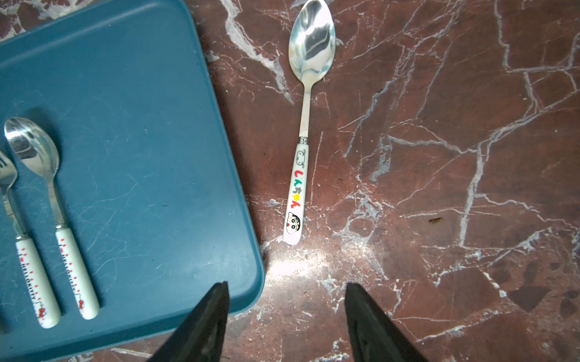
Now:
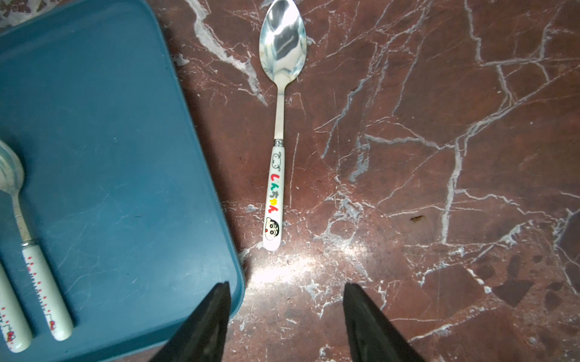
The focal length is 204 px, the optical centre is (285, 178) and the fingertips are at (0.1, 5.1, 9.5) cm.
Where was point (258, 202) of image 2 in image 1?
[280, 197]
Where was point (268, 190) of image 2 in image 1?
[291, 186]
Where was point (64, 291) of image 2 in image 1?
[92, 273]
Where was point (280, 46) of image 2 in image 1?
[311, 45]
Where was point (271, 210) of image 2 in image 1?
[294, 205]
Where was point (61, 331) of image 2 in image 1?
[89, 310]
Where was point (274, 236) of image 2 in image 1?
[295, 231]
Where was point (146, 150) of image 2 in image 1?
[175, 142]
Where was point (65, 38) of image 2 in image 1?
[101, 32]
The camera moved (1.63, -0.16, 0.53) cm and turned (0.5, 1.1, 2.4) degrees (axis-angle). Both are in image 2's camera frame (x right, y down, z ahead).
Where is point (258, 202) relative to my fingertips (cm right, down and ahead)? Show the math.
Match in image 1: (280, 197)
Lens distortion: small
With the camera's turn undone = (280, 197) rotated by (-0.5, -1.1, -2.4) degrees = (277, 199)
Disparity in x = 277 - 258 = 19 px
Pixels from centre = 277 - 285 = -8 px
Depth = (focal length · move right - pixels from centre · move ahead) / disparity = (204 · 1.63 - (-8) · 0.53) / 19 = (332.52 - (-4.24)) / 19 = 336.76 / 19 = 17.7 cm
Right of the camera ≈ -2.3 cm
Down from the camera ≈ 1.9 cm
Offset = (right, down, depth) - fingertips = (-2.3, 1.9, 17.7) - (0.1, 5.1, 9.5) = (-2.4, -3.2, 8.2) cm
Between the fingers? no
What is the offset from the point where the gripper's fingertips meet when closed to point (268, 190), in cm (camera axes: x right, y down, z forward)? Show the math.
Match in image 1: (291, 186)
Lens distortion: small
With the camera's turn undone = (291, 186) rotated by (-0.5, -1.1, -2.4) degrees = (287, 188)
Disparity in x = 287 - 268 = 19 px
Pixels from centre = 287 - 285 = 2 px
Depth = (focal length · move right - pixels from centre · move ahead) / disparity = (204 · 1.63 - 2 · 0.53) / 19 = (332.52 - 1.06) / 19 = 331.46 / 19 = 17.4 cm
Right of the camera = (x - centre x) · depth / focal length = (268 - 285) · 17.4 / 204 = -1.4 cm
Down from the camera = (y - centre y) · depth / focal length = (190 - 178) · 17.4 / 204 = 1.0 cm
Offset = (right, down, depth) - fingertips = (-1.4, 1.0, 17.4) - (0.1, 5.1, 9.5) = (-1.5, -4.1, 7.9) cm
Between the fingers? no
